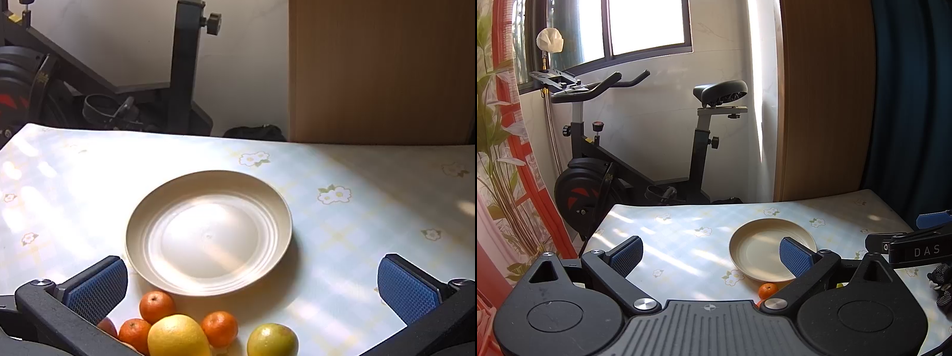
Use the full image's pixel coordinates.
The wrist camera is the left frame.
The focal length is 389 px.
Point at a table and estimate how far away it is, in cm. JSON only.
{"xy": [374, 220], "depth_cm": 47.1}
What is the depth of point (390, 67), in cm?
53.7
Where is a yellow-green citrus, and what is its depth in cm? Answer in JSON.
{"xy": [271, 344], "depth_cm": 31.0}
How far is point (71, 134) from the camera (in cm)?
67.5
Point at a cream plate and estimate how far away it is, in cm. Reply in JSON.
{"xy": [167, 267], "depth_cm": 43.0}
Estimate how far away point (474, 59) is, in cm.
50.6
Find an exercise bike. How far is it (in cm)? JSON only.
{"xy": [60, 58], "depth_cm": 94.9}
